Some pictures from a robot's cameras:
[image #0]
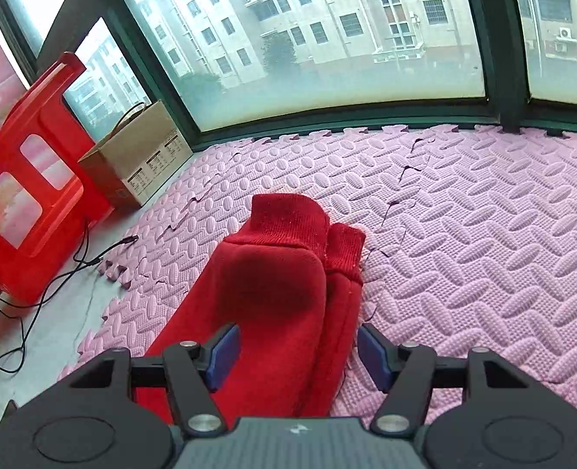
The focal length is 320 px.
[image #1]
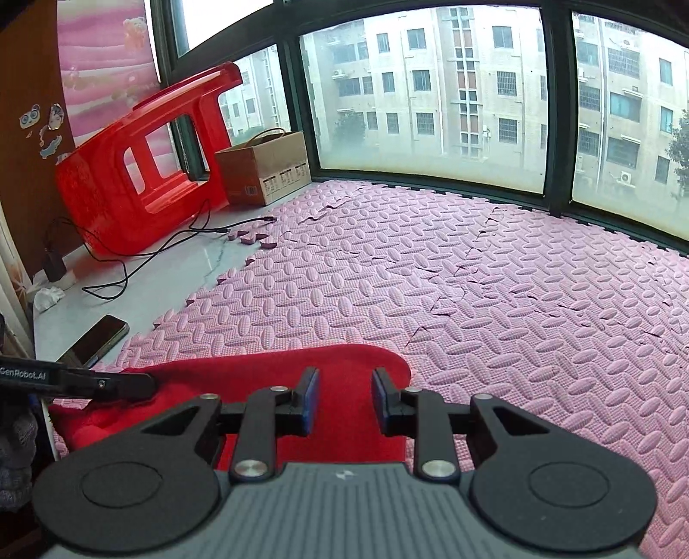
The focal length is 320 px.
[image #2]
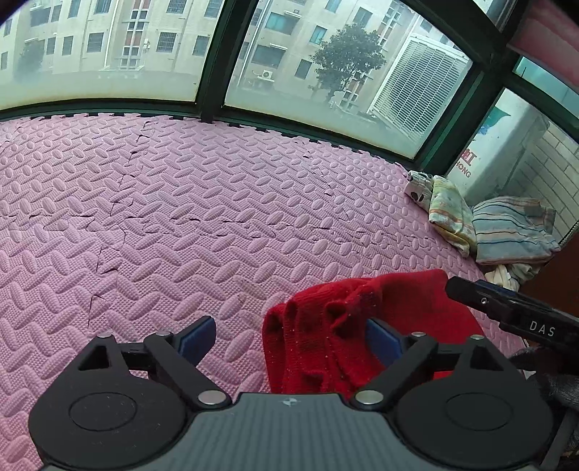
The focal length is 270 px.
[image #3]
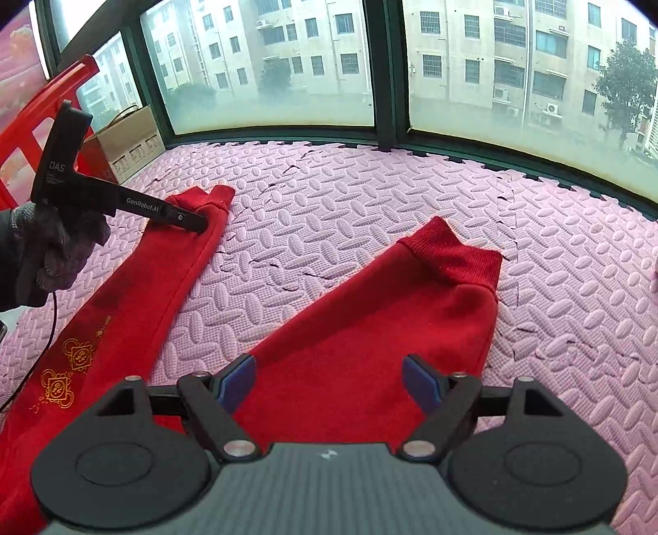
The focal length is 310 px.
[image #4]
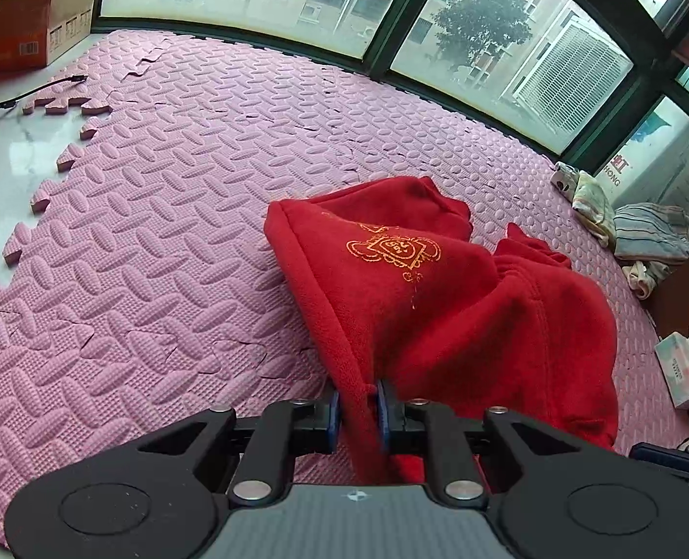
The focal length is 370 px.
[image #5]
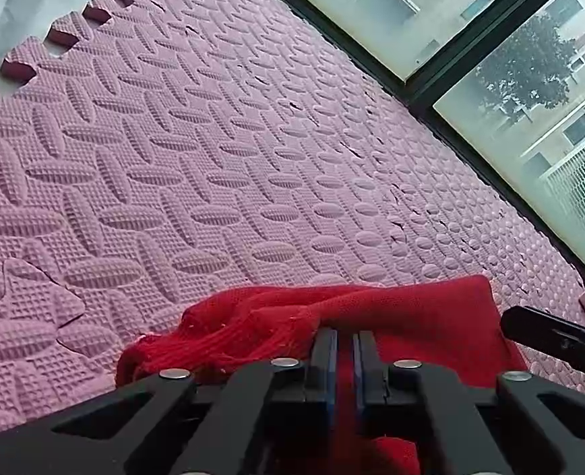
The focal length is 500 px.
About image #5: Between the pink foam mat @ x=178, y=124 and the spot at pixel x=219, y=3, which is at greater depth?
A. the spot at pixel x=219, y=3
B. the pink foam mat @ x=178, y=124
A. the spot at pixel x=219, y=3
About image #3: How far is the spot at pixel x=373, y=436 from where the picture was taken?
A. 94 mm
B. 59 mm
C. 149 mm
C. 149 mm
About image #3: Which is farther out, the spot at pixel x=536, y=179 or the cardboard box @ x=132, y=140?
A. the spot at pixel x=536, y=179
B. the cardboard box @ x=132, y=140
B. the cardboard box @ x=132, y=140
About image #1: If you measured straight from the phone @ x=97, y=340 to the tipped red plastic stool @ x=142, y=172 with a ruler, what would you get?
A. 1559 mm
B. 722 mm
B. 722 mm
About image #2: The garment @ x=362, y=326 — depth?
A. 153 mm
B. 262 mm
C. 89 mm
A. 153 mm
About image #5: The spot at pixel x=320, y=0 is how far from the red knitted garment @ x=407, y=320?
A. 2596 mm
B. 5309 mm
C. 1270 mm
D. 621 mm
D. 621 mm
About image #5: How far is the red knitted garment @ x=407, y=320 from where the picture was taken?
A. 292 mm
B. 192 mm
B. 192 mm
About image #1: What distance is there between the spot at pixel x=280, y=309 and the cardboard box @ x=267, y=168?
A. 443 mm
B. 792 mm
A. 443 mm
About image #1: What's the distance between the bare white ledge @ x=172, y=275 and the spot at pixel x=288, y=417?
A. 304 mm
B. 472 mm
B. 472 mm
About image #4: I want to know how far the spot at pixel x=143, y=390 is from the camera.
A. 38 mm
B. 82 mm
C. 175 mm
C. 175 mm
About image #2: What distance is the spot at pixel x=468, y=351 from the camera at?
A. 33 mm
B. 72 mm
B. 72 mm
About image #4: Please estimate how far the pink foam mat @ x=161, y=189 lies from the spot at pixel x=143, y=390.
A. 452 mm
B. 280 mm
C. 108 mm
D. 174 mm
D. 174 mm
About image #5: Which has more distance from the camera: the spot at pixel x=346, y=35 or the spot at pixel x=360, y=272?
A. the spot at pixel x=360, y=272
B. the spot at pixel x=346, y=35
B. the spot at pixel x=346, y=35
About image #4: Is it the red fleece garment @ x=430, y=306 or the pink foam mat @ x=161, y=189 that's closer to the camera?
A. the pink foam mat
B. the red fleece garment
B. the red fleece garment
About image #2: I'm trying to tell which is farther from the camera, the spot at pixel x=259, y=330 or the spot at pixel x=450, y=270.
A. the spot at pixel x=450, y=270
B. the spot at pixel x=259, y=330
A. the spot at pixel x=450, y=270
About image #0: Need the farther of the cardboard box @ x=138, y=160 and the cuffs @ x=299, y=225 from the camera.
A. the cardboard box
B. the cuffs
A. the cardboard box
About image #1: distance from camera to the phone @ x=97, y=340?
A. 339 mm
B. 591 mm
A. 339 mm
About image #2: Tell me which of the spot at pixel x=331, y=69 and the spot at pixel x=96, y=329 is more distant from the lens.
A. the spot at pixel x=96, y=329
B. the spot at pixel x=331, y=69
B. the spot at pixel x=331, y=69
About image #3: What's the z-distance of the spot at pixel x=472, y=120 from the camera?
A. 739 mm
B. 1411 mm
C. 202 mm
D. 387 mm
D. 387 mm
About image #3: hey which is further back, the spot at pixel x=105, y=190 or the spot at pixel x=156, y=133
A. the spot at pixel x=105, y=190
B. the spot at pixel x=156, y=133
B. the spot at pixel x=156, y=133
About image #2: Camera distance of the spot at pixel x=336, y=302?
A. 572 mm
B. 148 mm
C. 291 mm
B. 148 mm
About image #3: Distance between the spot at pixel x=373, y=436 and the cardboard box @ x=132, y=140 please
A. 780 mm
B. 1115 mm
A. 780 mm
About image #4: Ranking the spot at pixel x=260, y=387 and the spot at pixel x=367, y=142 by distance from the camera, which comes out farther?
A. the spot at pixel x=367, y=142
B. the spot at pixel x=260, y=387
A. the spot at pixel x=367, y=142
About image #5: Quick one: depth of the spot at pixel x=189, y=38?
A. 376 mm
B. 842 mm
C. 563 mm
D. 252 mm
A. 376 mm
